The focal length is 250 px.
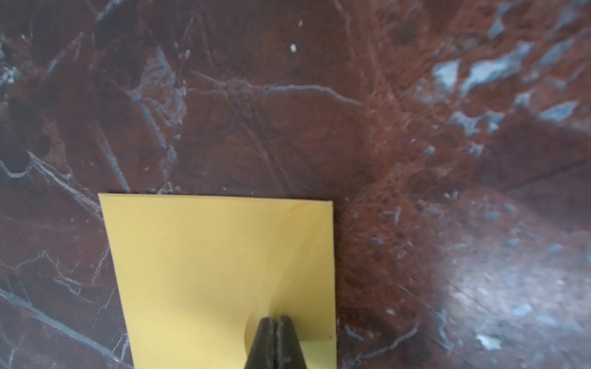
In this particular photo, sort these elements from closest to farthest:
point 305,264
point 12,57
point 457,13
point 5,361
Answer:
point 457,13 < point 305,264 < point 12,57 < point 5,361

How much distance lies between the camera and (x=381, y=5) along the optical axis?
0.069m

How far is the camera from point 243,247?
0.310ft

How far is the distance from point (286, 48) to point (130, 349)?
6.40 inches

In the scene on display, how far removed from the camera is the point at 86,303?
0.134 m

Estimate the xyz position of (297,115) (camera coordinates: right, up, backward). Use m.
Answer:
(0.000, 0.021, -0.080)

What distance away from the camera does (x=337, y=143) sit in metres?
0.079

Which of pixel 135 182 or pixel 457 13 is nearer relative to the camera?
pixel 457 13

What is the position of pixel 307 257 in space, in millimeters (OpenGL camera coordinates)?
(4, -24, -88)

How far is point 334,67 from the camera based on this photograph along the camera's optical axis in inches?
2.95

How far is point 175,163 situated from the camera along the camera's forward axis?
0.097m

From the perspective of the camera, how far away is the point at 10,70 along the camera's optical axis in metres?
0.116

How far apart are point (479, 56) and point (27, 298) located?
26.7cm

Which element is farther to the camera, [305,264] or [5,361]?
[5,361]

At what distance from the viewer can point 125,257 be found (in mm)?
116

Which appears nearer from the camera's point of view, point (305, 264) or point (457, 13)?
point (457, 13)

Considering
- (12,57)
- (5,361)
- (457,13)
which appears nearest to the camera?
(457,13)

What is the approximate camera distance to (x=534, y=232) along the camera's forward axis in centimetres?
6.9

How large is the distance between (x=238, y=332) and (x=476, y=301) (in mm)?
87

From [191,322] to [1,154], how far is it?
0.147 m

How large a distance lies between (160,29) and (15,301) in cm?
21.3

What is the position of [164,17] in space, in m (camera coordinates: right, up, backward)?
(-0.047, 0.056, -0.087)

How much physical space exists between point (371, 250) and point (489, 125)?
0.044 m
